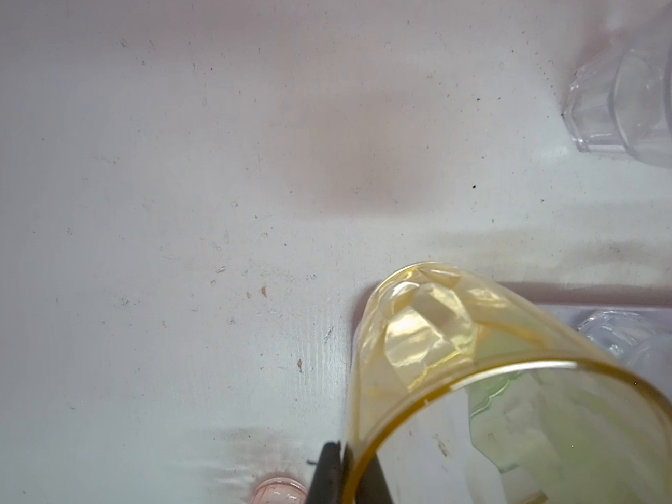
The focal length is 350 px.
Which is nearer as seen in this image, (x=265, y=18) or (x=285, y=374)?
(x=265, y=18)

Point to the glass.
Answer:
(490, 393)

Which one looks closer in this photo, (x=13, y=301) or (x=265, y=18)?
(x=265, y=18)

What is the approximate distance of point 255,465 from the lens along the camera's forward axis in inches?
11.61

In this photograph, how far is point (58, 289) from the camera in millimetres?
270

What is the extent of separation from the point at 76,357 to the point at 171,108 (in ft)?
0.66

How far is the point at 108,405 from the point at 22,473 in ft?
0.37

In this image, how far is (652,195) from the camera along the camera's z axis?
234mm

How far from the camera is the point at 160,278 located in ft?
0.86

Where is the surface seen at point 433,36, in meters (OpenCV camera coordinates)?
(0.061, -0.126, 0.222)

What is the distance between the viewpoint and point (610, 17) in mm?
215

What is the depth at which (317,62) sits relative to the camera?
0.23 meters

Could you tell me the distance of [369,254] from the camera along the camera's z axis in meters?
0.25

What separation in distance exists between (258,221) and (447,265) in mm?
139

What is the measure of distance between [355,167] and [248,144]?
0.07 metres

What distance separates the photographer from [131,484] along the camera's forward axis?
0.30m

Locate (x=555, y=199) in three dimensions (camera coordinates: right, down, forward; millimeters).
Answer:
(151, -33, 238)
